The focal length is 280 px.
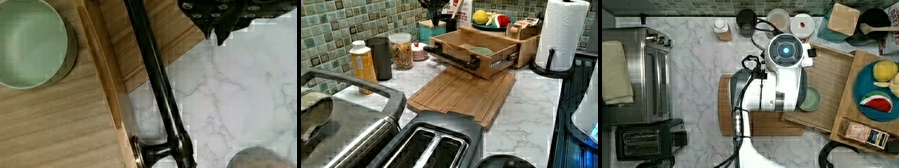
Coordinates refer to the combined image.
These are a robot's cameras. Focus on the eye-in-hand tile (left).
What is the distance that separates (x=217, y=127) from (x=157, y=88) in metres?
0.14

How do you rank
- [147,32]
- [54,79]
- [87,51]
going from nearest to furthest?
[147,32] → [54,79] → [87,51]

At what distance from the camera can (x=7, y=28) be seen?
15.00 inches

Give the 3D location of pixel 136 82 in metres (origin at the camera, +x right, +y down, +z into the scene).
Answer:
(-0.018, -0.002, 0.403)

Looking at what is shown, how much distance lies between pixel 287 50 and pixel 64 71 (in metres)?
0.31

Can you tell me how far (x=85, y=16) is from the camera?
30.9cm

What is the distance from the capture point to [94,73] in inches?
15.42

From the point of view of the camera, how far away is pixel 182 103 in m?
0.41

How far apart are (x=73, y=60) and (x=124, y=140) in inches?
5.45

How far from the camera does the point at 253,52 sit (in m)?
0.40

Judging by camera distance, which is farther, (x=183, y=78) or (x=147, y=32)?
(x=183, y=78)

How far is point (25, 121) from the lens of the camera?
15.58 inches

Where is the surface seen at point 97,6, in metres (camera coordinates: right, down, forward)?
(-0.069, -0.106, 0.387)

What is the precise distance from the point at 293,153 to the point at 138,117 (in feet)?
0.76

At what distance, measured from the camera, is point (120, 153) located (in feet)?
1.28

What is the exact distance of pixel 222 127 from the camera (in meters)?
0.41

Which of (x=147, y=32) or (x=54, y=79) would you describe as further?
(x=54, y=79)
